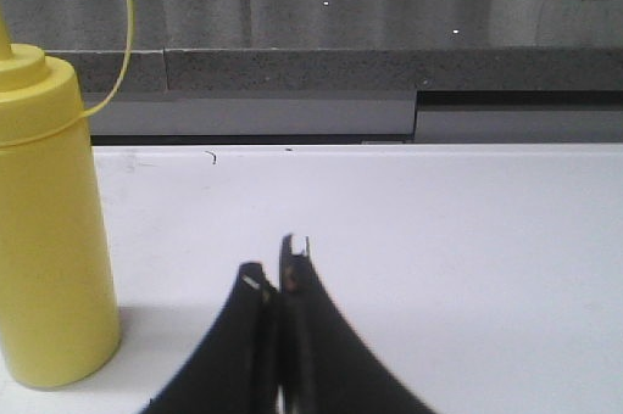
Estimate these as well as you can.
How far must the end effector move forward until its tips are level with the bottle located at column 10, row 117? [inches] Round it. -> 6 inches.
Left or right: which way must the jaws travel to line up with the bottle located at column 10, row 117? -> Hmm, left.
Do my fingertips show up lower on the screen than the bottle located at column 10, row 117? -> Yes.
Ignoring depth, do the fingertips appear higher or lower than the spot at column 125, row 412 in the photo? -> The fingertips are higher in the photo.
